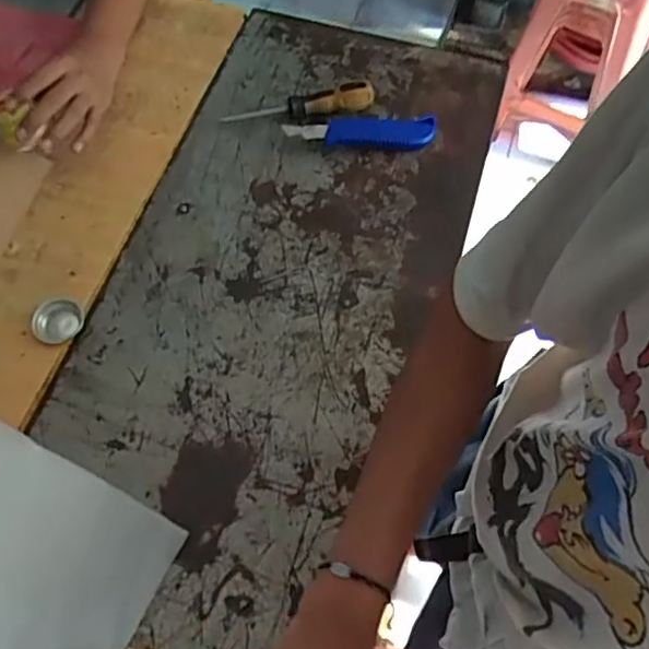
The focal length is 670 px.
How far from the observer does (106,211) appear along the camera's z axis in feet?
2.38

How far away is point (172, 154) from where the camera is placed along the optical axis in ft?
2.57

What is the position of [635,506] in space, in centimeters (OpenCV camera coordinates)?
(13.8, 8.1, 29.7)

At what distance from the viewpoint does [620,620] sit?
30.9cm

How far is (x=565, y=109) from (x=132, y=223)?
156.0 centimetres

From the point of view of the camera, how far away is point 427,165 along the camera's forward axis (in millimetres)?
760

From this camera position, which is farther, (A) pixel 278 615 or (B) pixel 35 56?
(B) pixel 35 56

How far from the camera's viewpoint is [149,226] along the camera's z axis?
0.71 m

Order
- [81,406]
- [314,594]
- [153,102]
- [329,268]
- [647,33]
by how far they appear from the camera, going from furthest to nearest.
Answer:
[647,33]
[153,102]
[329,268]
[81,406]
[314,594]

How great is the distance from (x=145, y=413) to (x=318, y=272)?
0.22 metres

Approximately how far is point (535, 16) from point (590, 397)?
1422mm

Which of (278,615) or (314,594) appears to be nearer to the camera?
(314,594)

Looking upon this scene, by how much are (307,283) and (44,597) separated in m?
0.37

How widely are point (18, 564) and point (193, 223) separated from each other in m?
0.37

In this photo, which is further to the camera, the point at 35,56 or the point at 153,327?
the point at 35,56

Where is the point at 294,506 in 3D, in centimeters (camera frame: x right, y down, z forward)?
(-2.6, 15.9, 58.3)

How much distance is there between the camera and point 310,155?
0.77 m

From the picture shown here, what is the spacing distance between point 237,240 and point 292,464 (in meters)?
0.25

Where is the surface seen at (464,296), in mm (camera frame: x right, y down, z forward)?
(89, -18, 425)

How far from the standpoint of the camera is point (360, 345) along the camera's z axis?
655 millimetres

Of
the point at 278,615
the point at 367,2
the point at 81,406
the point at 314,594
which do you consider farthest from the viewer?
the point at 367,2

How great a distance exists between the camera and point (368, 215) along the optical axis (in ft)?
2.38

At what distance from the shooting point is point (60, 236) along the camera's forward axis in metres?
0.71
